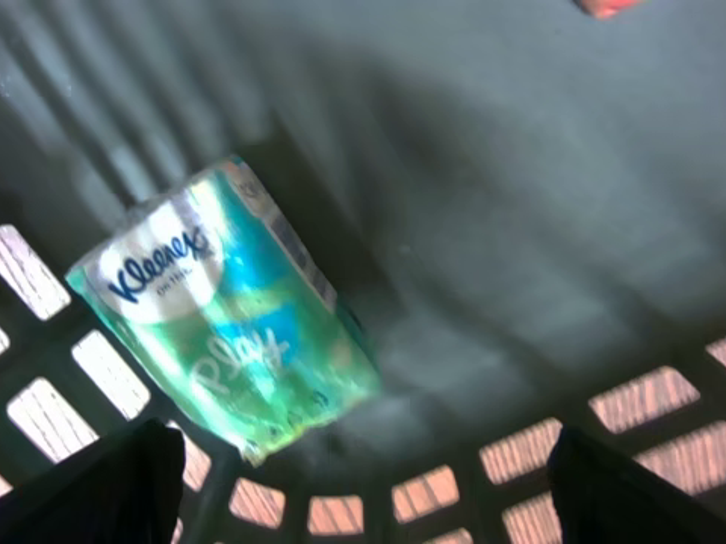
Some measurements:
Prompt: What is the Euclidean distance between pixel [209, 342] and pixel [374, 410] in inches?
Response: approx. 2.6 inches

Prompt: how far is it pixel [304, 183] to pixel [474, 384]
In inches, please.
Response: approx. 3.4 inches

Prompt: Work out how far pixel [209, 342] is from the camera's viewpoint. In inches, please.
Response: approx. 5.1 inches

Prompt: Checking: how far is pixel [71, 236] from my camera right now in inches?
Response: approx. 5.7 inches

